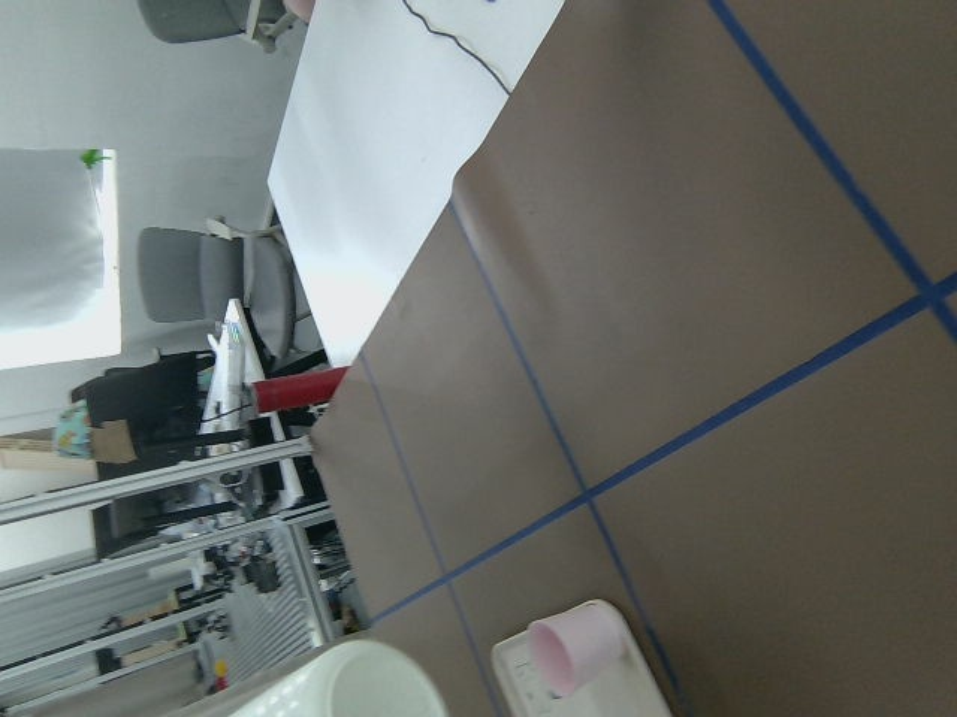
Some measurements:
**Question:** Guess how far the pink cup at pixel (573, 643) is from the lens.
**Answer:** 67.0 cm

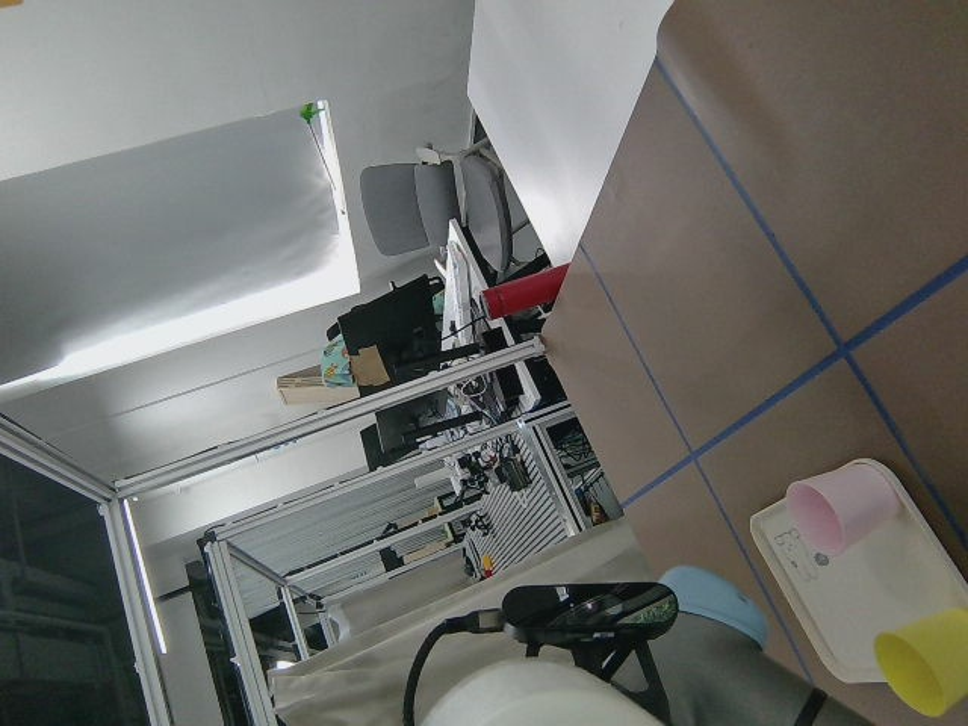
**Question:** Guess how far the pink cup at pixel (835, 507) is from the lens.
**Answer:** 64.7 cm

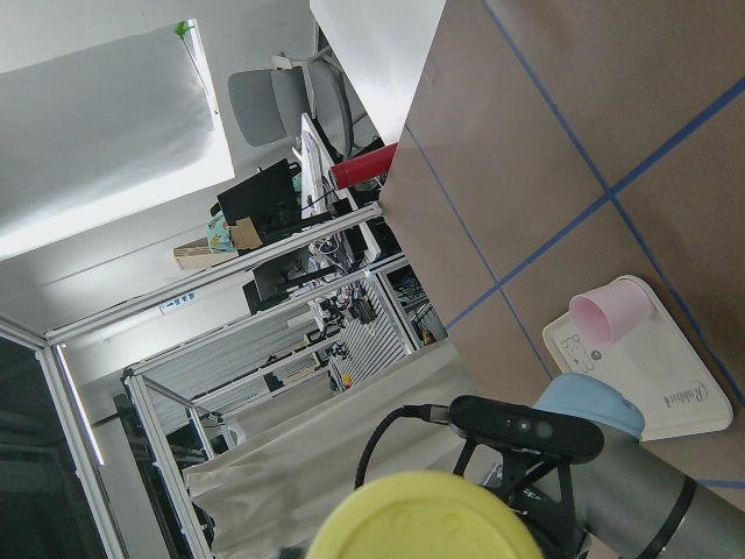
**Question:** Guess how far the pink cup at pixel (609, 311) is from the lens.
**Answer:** 66.0 cm

